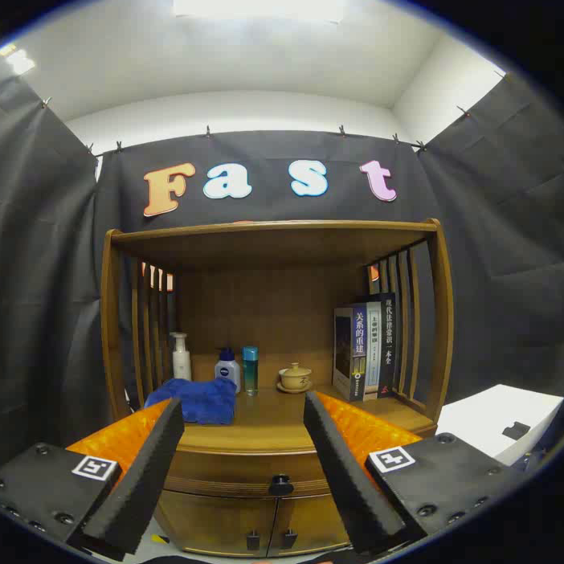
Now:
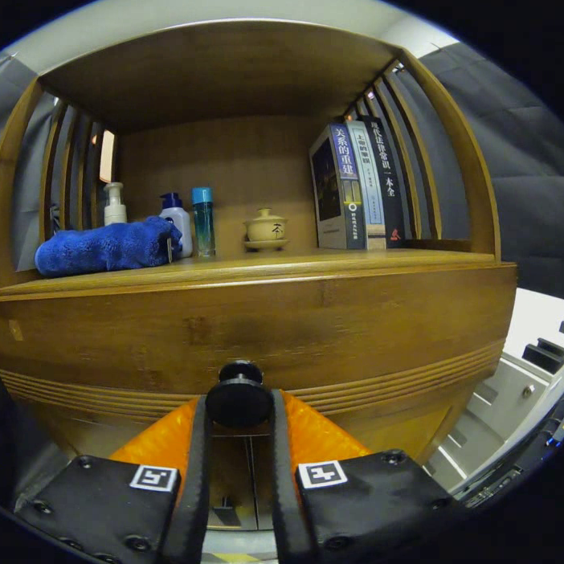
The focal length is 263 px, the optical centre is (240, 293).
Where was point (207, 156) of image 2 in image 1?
[253, 307]
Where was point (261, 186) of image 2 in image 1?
[293, 336]
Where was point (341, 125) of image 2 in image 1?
[362, 307]
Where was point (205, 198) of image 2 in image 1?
[253, 356]
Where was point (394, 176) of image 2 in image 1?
[393, 346]
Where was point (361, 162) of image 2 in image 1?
[370, 342]
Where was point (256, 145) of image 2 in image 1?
[292, 299]
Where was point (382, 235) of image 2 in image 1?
[375, 391]
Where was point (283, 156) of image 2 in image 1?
[312, 309]
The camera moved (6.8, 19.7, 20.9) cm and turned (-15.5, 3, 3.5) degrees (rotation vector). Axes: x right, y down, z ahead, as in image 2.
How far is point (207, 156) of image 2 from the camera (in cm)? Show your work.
Match in image 1: (253, 307)
Lens distortion: too large to triangulate
Depth by eye ≈ 51.0 cm
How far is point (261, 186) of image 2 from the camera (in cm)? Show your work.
Match in image 1: (293, 336)
Lens distortion: too large to triangulate
Depth by eye ≈ 52.6 cm
